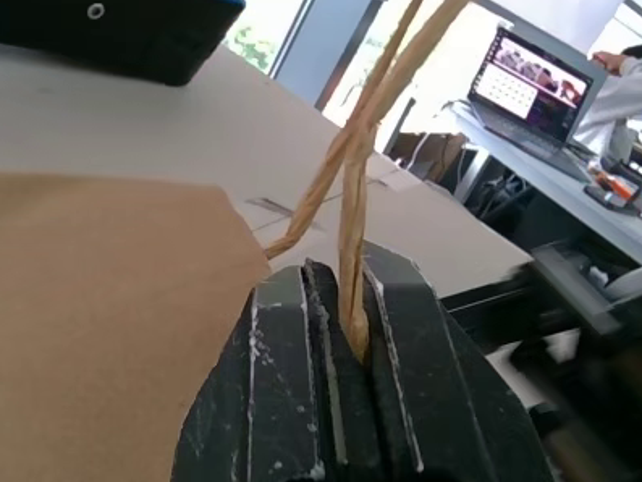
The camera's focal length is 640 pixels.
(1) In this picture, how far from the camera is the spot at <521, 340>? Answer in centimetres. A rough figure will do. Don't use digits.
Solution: Eighteen centimetres
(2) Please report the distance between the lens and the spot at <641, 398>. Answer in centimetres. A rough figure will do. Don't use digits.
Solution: Fifteen centimetres
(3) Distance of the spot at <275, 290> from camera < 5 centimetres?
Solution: No
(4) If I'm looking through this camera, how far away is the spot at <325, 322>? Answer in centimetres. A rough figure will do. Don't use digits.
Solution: Seven centimetres
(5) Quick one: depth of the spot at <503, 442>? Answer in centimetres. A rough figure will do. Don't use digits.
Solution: Six centimetres
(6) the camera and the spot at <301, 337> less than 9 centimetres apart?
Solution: Yes
